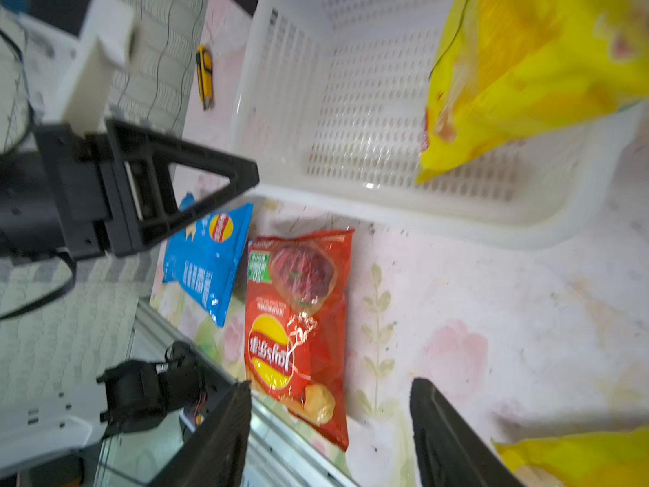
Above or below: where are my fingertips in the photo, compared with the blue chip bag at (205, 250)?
Below
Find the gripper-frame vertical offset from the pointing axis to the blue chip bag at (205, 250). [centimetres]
11 centimetres down
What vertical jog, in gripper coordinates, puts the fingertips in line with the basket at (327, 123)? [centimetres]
5 centimetres up
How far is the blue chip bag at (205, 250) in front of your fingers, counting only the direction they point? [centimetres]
30 centimetres
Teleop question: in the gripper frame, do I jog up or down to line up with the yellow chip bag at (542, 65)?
Up
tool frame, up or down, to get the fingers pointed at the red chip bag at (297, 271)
Down
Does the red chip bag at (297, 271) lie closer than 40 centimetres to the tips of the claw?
Yes
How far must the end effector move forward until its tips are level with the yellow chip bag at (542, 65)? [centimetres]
8 centimetres
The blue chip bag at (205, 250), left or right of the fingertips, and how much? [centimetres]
19 centimetres to the left
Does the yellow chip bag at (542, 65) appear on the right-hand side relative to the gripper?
Yes
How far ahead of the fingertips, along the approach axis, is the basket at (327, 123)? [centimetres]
35 centimetres
